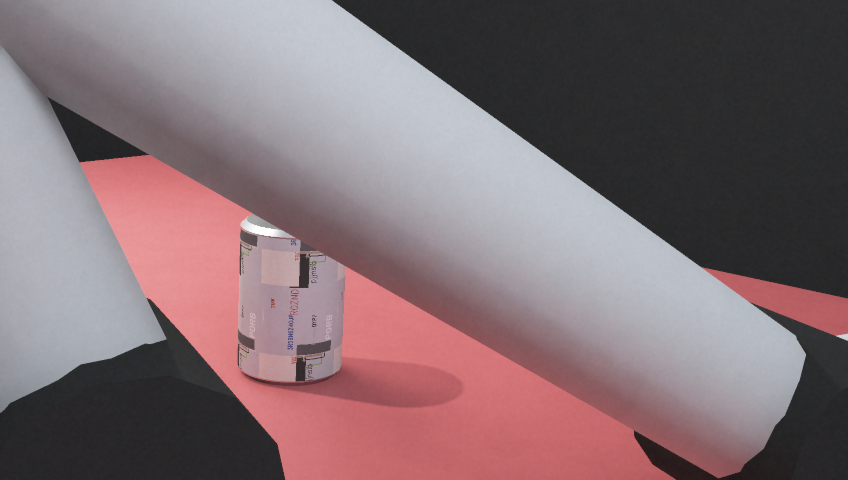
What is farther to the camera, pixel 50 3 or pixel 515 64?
pixel 515 64

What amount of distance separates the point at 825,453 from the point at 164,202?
1.00 m

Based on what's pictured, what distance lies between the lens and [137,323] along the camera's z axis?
32.9 centimetres

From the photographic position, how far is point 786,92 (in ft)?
11.34

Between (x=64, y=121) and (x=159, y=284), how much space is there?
13.153 ft

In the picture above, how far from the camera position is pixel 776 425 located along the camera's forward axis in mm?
449

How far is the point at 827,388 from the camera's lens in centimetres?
44.4

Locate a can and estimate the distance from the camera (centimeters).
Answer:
[287,308], 74.0 centimeters

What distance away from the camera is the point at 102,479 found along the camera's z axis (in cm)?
30.5

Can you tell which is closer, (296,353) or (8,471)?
(8,471)

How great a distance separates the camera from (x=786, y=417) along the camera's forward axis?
448mm

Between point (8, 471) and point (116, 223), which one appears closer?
point (8, 471)

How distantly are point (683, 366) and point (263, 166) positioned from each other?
18.6cm

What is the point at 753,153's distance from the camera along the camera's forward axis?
3535mm

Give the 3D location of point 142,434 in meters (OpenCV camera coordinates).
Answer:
(-0.079, 0.054, 0.307)

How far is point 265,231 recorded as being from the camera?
73.4 cm

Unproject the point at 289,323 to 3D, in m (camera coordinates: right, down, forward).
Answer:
(-0.091, 0.056, 0.743)

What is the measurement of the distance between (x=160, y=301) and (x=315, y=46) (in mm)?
644
